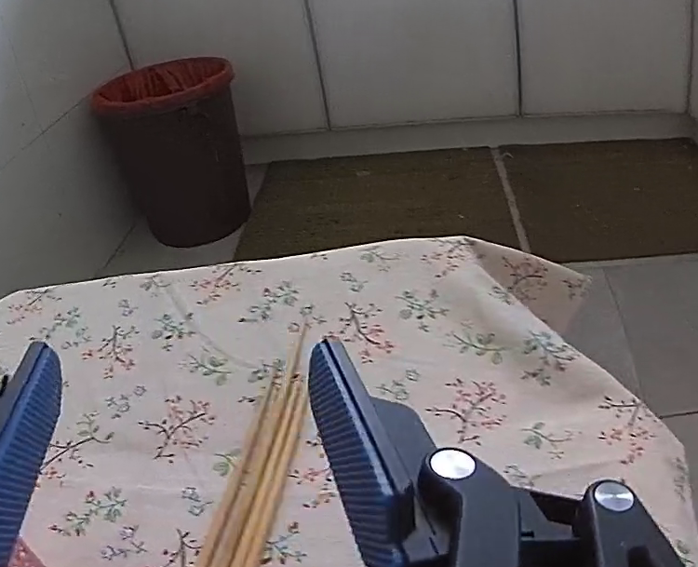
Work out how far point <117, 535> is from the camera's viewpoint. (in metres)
roughly 0.315 metres

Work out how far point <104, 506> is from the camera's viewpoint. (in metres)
roughly 0.332 metres

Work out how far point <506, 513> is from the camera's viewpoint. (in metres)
roughly 0.078 metres

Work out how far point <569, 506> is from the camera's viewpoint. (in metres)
roughly 0.089 metres

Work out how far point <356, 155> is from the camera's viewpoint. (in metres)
roughly 1.209 metres

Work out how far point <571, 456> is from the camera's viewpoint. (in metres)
roughly 0.336 metres

